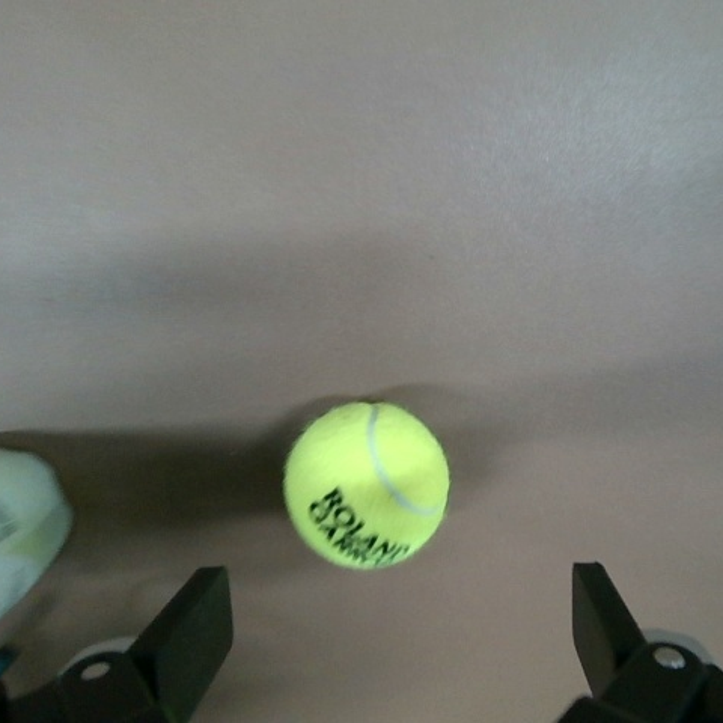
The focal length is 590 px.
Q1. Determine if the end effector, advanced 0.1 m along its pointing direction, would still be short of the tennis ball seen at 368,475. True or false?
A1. False

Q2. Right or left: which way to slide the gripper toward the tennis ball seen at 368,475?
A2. left

